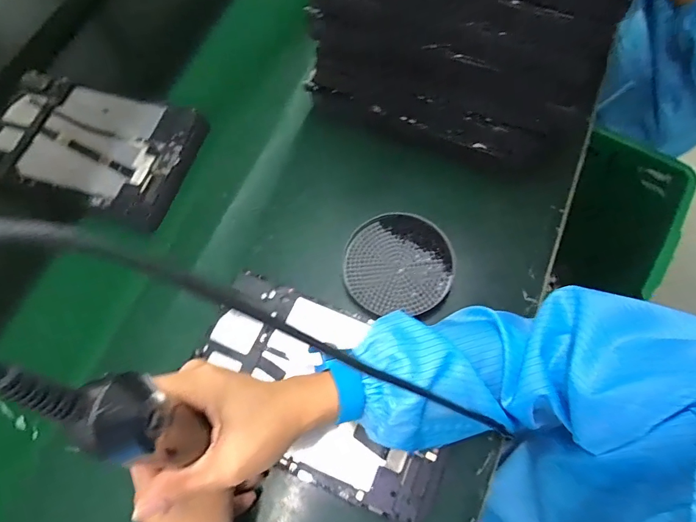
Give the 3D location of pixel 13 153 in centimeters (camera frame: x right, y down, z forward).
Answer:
(-37.9, -12.1, 51.2)

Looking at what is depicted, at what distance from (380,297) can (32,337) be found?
1.161ft

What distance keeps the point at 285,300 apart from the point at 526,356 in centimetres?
22.1

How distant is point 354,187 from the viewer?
54.3 cm

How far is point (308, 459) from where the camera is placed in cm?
36.5

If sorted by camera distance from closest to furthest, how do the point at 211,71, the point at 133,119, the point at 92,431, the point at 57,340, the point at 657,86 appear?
the point at 92,431 < the point at 57,340 < the point at 133,119 < the point at 211,71 < the point at 657,86

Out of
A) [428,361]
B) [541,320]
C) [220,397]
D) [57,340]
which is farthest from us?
[57,340]

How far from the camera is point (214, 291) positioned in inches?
18.96

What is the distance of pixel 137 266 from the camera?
1.543 feet

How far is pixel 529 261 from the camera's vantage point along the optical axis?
0.482 m

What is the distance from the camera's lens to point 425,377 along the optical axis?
29.4 cm

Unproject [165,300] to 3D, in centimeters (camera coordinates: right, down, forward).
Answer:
(-19.2, 4.2, 46.3)

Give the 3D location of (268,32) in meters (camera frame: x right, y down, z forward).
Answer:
(-0.101, -0.293, 0.570)

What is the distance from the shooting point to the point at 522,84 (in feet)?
1.240

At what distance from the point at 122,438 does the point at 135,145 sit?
41.8 centimetres

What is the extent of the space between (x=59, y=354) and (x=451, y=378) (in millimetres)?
380

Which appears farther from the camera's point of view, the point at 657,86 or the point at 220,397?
the point at 657,86

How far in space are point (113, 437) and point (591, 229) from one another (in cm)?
72.1

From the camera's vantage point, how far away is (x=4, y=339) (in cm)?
44.4

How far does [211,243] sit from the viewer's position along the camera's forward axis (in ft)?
1.610

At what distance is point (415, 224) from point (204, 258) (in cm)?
23.4

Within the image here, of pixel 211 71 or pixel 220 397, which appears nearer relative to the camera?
pixel 220 397

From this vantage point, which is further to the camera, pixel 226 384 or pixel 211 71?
pixel 211 71
